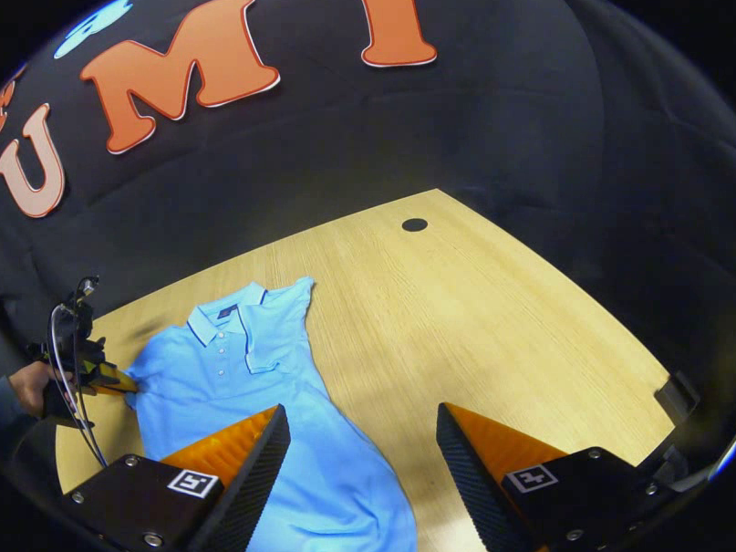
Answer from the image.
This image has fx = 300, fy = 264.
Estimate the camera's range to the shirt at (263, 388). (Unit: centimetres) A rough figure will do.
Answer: I'd say 31 centimetres.
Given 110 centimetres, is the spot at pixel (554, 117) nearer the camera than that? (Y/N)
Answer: Y
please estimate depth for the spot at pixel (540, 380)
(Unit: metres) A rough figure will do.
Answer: About 0.25 metres.
